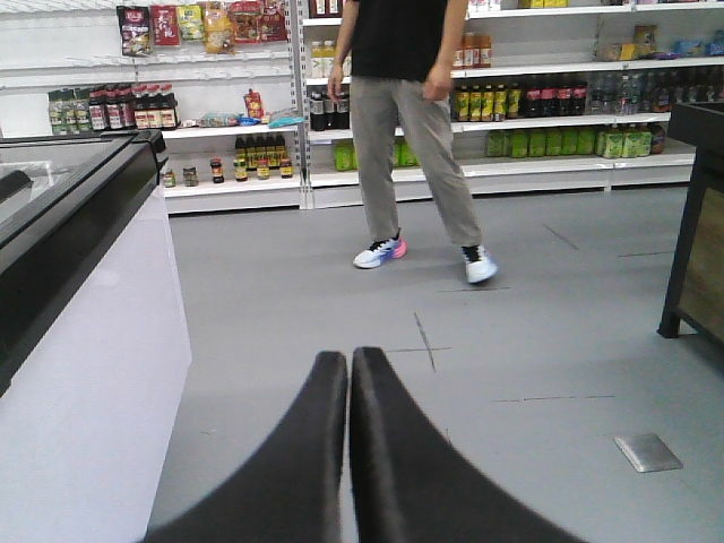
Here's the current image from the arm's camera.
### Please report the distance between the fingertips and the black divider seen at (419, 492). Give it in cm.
5

